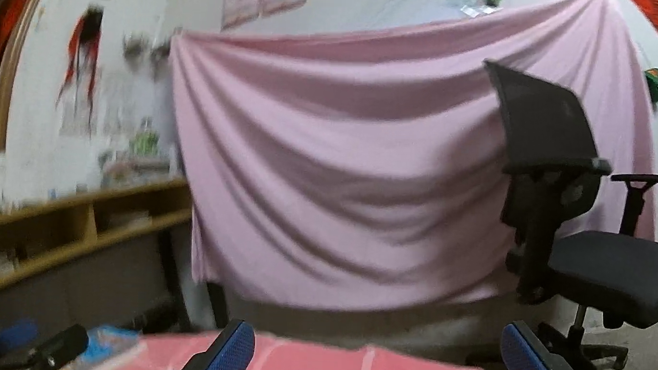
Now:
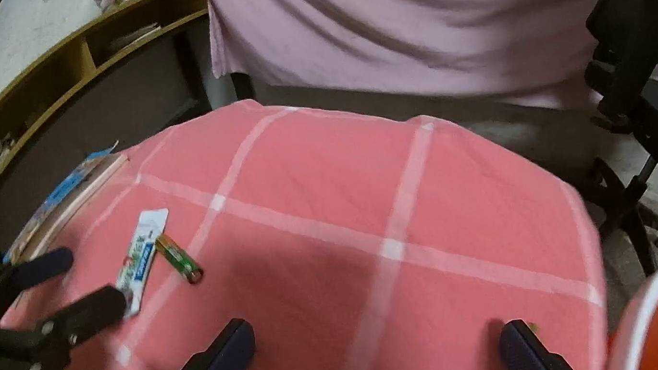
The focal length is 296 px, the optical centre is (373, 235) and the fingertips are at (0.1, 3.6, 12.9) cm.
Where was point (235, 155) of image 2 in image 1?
out of view
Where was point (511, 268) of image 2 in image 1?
out of view
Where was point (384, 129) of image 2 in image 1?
[344, 357]
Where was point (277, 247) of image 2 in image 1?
out of view
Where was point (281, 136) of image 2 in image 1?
[279, 363]
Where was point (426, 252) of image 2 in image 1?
out of view
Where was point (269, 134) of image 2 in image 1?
[271, 360]
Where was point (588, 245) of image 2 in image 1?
out of view
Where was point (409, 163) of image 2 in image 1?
out of view
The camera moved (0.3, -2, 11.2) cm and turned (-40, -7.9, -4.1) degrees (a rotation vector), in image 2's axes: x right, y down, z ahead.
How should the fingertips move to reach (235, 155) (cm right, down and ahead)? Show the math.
Match in image 1: out of view, so can't triangulate
Depth by eye ≈ 16.9 cm
Right of the camera ≈ -8.9 cm
Down from the camera ≈ -5.1 cm
Offset = (right, down, depth) - fingertips = (-8.9, -5.1, 16.9) - (0.1, 3.6, 12.9) = (-9.0, -8.7, 4.0) cm
Between the fingers? no
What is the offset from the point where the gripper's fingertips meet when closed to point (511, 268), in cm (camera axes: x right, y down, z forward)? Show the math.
Match in image 1: out of view, so can't triangulate
Depth by eye ≈ 12.2 cm
Right of the camera ≈ 6.2 cm
Down from the camera ≈ 1.5 cm
Offset = (right, down, depth) - fingertips = (6.2, 1.5, 12.2) - (0.1, 3.6, 12.9) = (6.1, -2.1, -0.7) cm
Between the fingers? no
